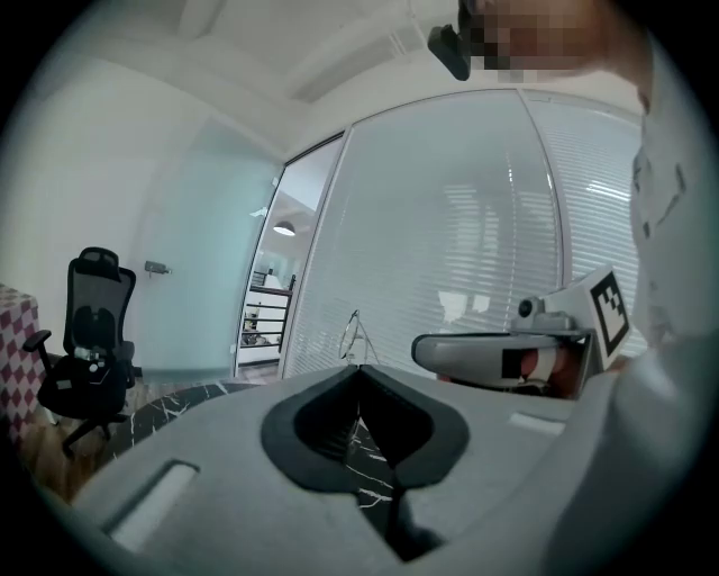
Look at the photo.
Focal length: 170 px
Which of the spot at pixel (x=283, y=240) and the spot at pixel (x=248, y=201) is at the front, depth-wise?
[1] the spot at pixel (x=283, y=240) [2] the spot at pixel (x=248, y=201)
2
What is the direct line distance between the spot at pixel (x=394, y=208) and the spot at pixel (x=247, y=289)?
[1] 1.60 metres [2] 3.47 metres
1
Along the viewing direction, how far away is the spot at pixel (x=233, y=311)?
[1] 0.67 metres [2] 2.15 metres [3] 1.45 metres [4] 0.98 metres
3
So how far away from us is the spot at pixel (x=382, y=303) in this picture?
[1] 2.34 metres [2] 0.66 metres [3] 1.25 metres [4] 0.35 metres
2
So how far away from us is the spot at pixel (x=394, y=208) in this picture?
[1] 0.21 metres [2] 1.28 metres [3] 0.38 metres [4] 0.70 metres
4
